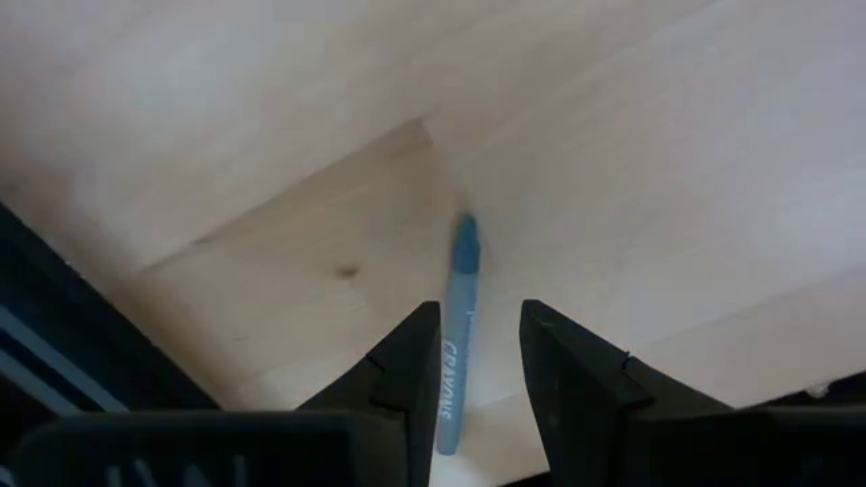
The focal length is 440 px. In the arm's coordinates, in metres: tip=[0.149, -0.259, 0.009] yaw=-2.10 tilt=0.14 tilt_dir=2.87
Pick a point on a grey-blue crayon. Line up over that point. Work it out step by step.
Grey-blue crayon: at (458, 325)
Spot straight below the gripper: (470, 284)
Error right in the picture ≈ -0.003 m
Error up in the picture ≈ -0.015 m
Picture right, in the arm's axes = (cos(yaw), sin(yaw)) = (cos(-2.10), sin(-2.10)) = (-0.505, -0.863)
Picture up, in the arm's axes = (-sin(yaw), cos(yaw)) = (0.863, -0.505)
Move = error right * picture right + error up * picture up = -0.003 * (-0.505, -0.863) + (-0.015) * (0.863, -0.505) = (-0.011, 0.010) m
Goal = tip + move = (0.149, -0.259) + (-0.011, 0.010) = (0.138, -0.249) m
Distance to move = sqrt((-0.011)^2 + 0.010^2) = 0.015 m
Lined up before the move (within 0.02 m)? 0.015 < 0.02, so yes
